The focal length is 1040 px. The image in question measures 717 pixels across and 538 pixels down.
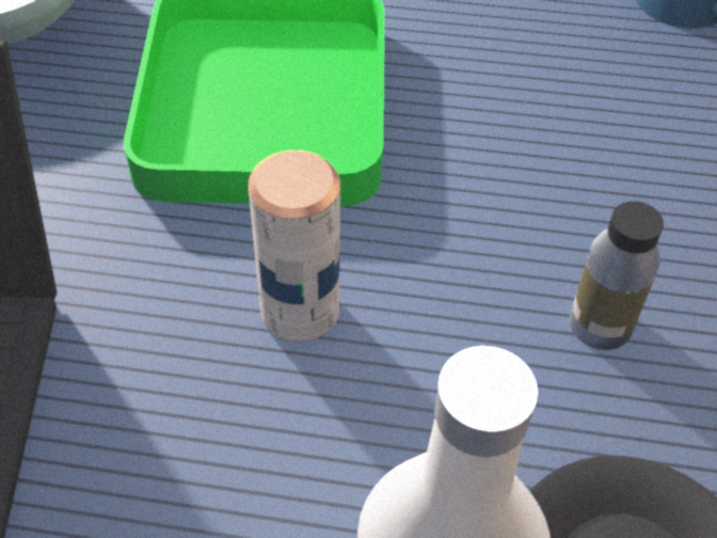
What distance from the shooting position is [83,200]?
76.3cm

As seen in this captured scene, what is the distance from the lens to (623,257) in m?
0.624

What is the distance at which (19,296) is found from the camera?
2.272ft

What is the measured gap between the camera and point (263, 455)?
638 mm

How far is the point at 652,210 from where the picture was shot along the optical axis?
62.3 centimetres

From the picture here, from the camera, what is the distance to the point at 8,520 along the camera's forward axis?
605 mm

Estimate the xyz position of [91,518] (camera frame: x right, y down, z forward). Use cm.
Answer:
(-15.9, 14.8, 61.0)

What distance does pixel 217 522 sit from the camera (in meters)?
0.611

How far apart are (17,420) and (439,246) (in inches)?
12.16

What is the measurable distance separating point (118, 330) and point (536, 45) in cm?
42.6

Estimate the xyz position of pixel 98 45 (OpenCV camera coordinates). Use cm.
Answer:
(-21.9, -18.9, 86.9)

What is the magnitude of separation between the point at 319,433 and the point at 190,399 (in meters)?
0.086

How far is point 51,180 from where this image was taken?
0.774 m

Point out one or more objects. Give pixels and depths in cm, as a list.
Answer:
- tray (256, 95): 83.0 cm
- bottle (618, 277): 63.1 cm
- can (297, 243): 60.3 cm
